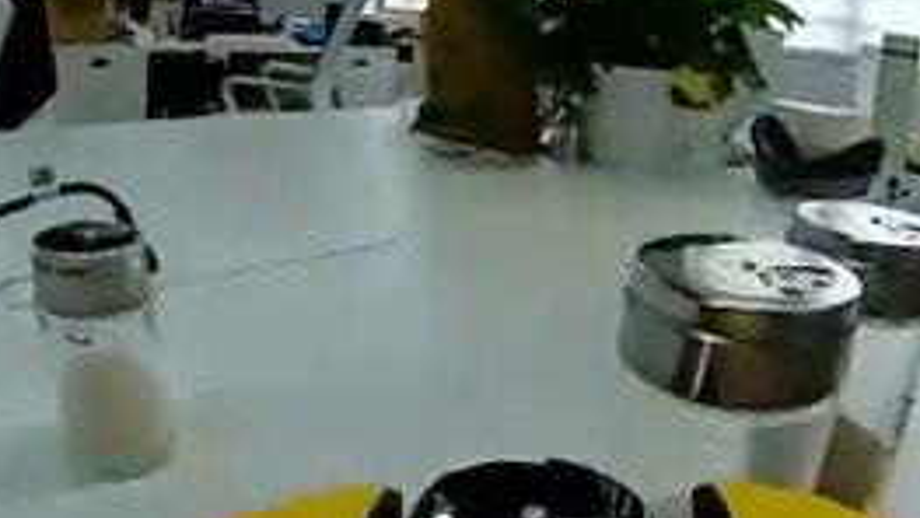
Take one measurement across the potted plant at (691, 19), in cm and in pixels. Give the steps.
Actual size ~ 33.8 cm
Edge pixels: (522, 40), (789, 7)
Size in pixels = sqrt((789 - 522)**2 + (40 - 7)**2) = 269 px
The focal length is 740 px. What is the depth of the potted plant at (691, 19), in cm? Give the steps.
Distance = focal length * actual size / size in pixels = 740 * 33.8 / 269 = 93.0 cm
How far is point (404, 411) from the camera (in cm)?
30.7
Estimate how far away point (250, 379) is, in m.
0.312
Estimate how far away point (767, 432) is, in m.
0.141
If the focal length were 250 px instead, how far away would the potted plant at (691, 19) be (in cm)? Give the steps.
Distance = focal length * actual size / size in pixels = 250 * 33.8 / 269 = 31.4 cm
